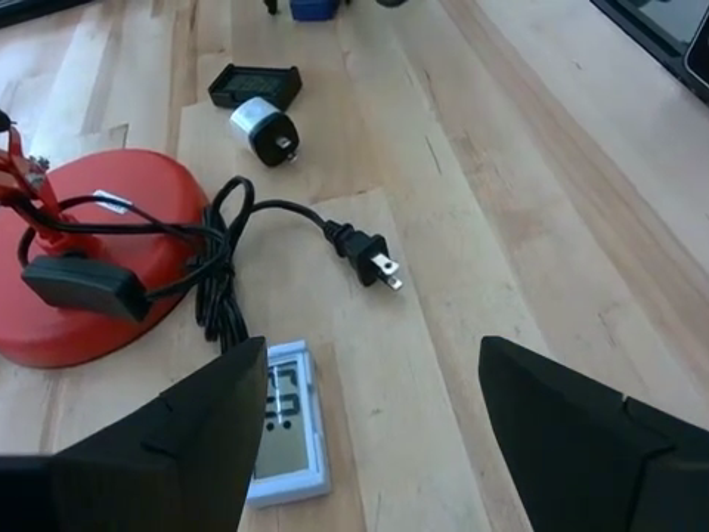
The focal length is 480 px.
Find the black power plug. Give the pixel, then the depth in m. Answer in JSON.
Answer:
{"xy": [371, 262], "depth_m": 0.228}

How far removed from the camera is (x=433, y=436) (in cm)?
19.1

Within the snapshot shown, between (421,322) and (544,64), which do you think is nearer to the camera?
(421,322)

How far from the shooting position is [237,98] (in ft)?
1.142

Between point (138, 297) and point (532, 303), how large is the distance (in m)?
0.176

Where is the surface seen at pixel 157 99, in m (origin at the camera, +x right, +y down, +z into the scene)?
(-0.161, -0.135, 0.382)

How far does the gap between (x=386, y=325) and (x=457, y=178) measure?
10.1 cm

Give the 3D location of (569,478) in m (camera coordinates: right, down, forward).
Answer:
(0.033, 0.033, 0.075)

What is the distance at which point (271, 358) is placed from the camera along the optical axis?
0.686 ft

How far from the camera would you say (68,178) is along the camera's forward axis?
0.291m

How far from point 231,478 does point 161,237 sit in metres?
0.193

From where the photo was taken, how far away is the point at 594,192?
251 mm

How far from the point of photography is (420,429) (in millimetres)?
193

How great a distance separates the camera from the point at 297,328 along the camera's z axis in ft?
0.759

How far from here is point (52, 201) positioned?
0.225 metres

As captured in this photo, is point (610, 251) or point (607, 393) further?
point (610, 251)

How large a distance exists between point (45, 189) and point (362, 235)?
15.4 cm

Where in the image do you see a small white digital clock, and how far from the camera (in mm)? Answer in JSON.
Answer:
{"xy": [287, 418], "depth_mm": 191}

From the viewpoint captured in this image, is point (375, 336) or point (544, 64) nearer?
point (375, 336)
